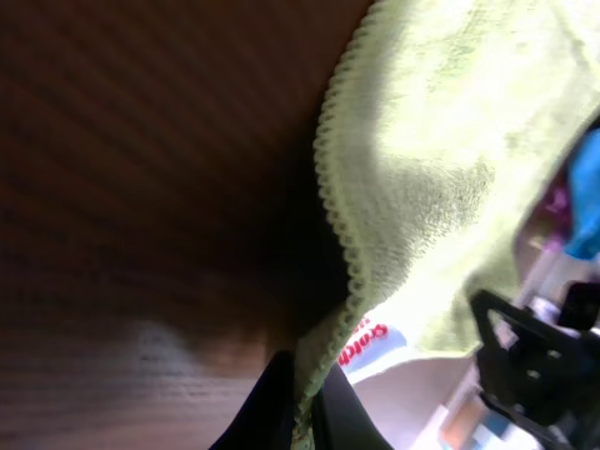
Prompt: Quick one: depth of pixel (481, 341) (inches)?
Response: 11.3 in.

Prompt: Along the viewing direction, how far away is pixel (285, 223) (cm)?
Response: 10.1 cm.

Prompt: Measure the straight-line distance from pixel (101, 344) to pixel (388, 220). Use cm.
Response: 8.9 cm.

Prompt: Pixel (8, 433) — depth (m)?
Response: 0.067 m.

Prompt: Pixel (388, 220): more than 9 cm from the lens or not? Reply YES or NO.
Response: YES.

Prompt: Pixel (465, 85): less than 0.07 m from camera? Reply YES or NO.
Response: NO.

